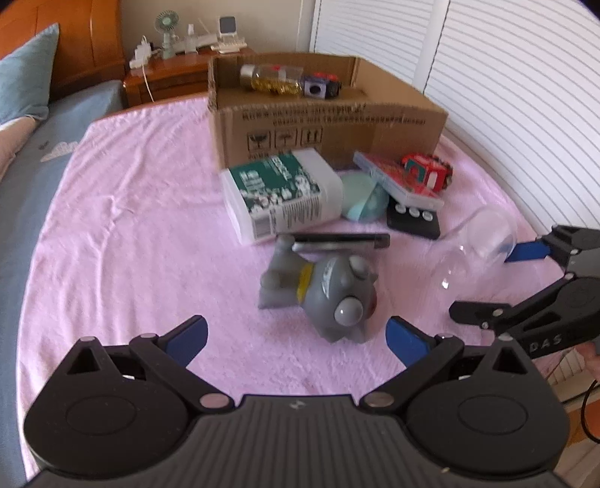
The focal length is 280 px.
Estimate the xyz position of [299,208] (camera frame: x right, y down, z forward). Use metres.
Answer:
(0.002, -0.030, 0.194)

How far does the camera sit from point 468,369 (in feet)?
0.256

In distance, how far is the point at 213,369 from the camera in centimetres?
15.1

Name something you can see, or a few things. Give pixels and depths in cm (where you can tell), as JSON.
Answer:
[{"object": "black flat bar", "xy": [338, 240], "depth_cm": 18.1}, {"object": "white-green bottle", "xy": [281, 195], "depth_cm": 19.0}, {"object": "pink cloth", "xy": [131, 225], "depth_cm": 21.2}, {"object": "nightstand", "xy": [169, 75], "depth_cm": 68.2}, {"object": "cardboard box", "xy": [330, 128], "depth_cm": 23.4}, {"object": "blue pillow", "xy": [30, 75]}]

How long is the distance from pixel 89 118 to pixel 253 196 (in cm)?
68.6

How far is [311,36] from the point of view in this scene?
101.9 cm

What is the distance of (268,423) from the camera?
52 mm

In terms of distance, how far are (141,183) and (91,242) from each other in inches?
3.23

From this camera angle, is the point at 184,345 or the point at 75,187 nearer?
the point at 184,345

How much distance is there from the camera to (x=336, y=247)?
181 millimetres

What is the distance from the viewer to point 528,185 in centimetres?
39.1

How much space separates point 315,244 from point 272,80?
29.8 centimetres

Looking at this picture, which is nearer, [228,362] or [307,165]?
[228,362]

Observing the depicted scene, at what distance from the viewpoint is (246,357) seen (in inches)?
6.23

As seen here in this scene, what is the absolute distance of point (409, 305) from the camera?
0.189 metres

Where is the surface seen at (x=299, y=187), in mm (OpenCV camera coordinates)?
(2, -45, 193)

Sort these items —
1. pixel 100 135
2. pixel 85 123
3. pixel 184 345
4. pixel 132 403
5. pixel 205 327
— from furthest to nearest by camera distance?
1. pixel 85 123
2. pixel 100 135
3. pixel 205 327
4. pixel 184 345
5. pixel 132 403

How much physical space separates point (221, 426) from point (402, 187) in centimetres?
21.3
